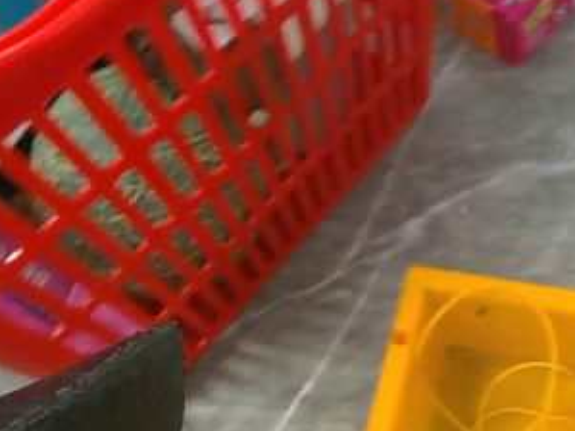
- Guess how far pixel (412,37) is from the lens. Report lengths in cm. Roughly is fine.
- 41 cm
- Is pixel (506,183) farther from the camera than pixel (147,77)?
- yep
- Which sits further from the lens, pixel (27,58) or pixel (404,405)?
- pixel (404,405)
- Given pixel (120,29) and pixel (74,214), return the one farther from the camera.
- pixel (74,214)
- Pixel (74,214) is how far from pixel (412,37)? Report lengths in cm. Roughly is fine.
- 21 cm
